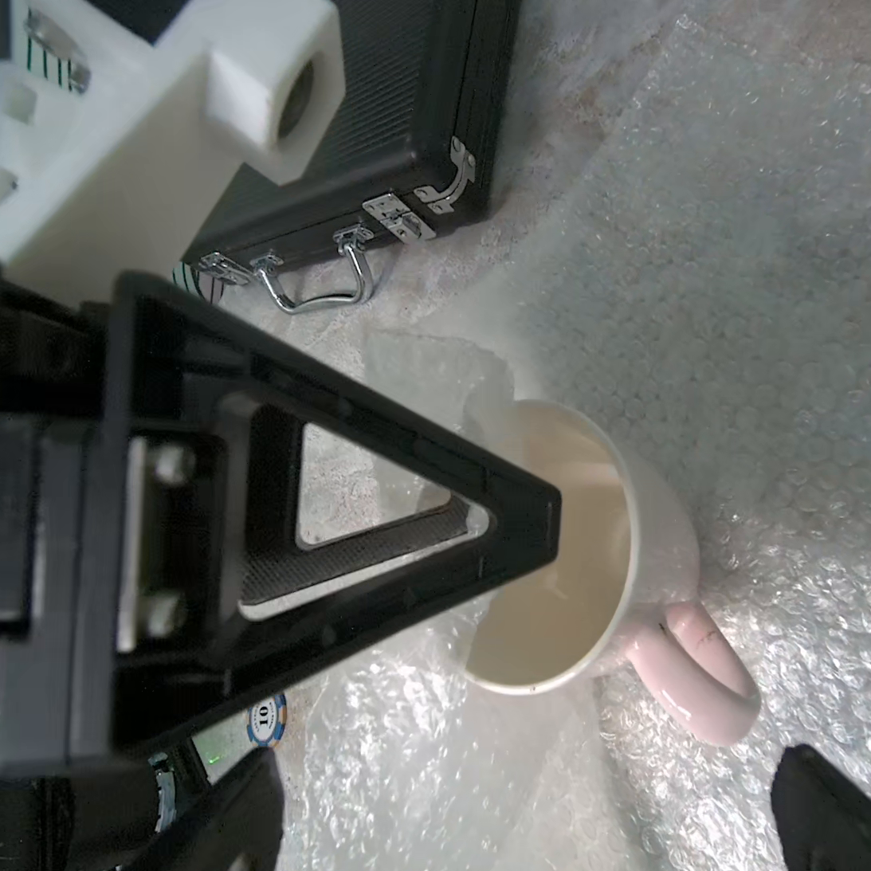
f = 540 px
The gripper should line up with the black case at (427, 51); which way should it move sideways?
left

To avoid the black case at (427, 51), does the gripper need to move down or up in the image?
down

